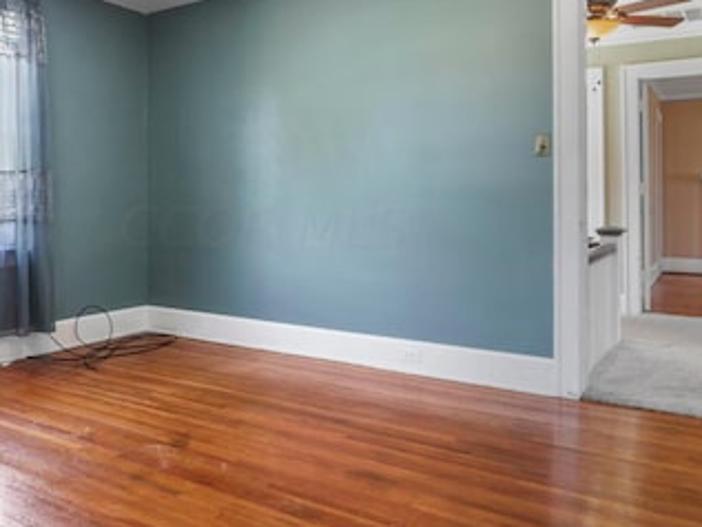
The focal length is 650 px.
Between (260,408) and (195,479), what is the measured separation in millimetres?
870

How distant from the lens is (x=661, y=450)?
2899mm

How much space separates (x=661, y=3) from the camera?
474cm

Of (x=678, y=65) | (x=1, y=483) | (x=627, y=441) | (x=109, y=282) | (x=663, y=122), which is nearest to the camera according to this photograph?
(x=1, y=483)

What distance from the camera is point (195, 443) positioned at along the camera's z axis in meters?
2.72

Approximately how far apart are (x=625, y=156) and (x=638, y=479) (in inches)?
170

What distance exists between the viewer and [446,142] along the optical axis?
12.7 feet

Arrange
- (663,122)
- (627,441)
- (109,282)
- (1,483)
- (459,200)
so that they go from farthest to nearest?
(663,122), (109,282), (459,200), (627,441), (1,483)

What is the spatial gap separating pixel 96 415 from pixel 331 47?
2659 millimetres

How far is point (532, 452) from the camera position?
281 cm

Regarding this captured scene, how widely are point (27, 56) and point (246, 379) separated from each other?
2.41 m

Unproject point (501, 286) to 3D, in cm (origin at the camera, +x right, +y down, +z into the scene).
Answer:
(81, 12, 376)

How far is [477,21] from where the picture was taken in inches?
146

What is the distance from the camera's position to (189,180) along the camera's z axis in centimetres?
477

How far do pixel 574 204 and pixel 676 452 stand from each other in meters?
1.27

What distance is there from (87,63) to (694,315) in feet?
18.3

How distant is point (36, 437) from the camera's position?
270 cm

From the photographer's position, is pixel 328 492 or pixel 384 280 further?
pixel 384 280

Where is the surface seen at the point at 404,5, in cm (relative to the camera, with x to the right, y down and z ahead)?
(30, -156, 390)

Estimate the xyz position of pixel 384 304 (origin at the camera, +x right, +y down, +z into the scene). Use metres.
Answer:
(0.18, 0.25, 4.11)

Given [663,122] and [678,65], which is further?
[663,122]

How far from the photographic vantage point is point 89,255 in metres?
4.45

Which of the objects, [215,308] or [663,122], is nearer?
[215,308]
